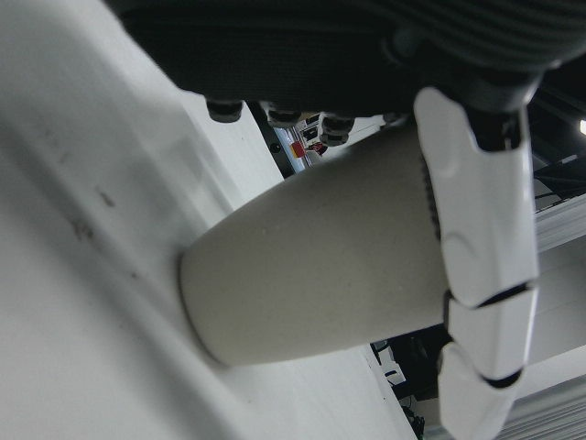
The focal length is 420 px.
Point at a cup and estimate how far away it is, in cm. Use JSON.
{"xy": [321, 266], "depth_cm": 13.0}
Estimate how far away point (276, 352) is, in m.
0.149
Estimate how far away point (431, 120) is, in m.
0.079
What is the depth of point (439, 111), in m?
0.076
